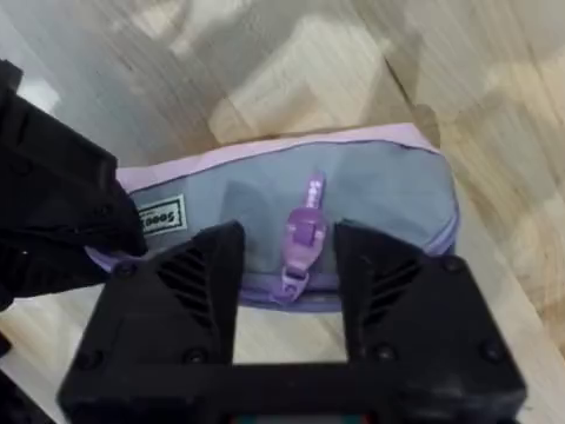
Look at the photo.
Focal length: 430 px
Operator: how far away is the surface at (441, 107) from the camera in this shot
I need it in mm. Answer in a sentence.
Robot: It's roughly 249 mm from the lens.
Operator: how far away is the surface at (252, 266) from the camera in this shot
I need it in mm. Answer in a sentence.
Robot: It's roughly 220 mm from the lens.
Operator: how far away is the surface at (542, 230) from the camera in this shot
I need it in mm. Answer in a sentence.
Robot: It's roughly 268 mm from the lens.
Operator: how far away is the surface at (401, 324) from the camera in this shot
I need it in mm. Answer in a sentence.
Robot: It's roughly 116 mm from the lens.
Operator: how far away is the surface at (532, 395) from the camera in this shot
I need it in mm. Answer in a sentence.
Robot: It's roughly 321 mm from the lens.
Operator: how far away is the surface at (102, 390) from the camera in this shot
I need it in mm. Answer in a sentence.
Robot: It's roughly 99 mm from the lens.
